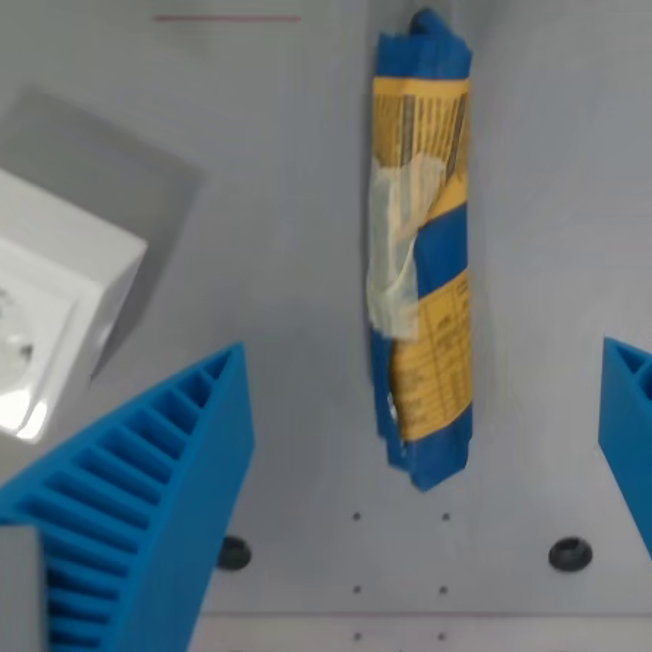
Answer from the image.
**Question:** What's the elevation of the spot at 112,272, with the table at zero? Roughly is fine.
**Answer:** Its height is 3 cm.

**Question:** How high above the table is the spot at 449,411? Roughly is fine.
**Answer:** Its height is 3 cm.

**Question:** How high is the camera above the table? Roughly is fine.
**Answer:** The camera is at 30 cm.

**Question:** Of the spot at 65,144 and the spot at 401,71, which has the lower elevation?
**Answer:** The spot at 65,144 is lower.

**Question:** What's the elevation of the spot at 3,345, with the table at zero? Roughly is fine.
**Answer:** Its height is 4 cm.

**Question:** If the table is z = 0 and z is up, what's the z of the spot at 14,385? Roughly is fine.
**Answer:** Its height is 5 cm.

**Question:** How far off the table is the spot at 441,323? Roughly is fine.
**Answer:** It's 3 cm up.

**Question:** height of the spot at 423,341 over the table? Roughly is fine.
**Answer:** Its height is 3 cm.

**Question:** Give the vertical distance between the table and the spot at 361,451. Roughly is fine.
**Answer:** Its height is 0 cm.

